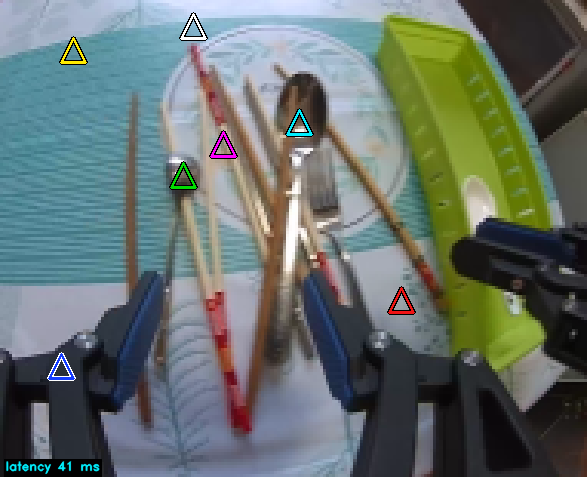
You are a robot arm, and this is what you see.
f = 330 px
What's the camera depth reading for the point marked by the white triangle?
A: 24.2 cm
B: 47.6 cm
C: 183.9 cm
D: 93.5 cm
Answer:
A
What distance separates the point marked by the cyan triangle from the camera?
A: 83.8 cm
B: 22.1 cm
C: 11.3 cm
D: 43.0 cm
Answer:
B
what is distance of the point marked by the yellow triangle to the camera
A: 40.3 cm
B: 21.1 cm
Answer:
B
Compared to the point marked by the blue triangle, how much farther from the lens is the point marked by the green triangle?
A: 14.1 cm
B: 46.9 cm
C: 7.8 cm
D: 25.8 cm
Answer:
A
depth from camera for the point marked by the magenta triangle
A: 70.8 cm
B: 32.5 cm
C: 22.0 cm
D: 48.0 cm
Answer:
C
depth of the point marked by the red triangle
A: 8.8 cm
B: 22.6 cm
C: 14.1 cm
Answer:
B
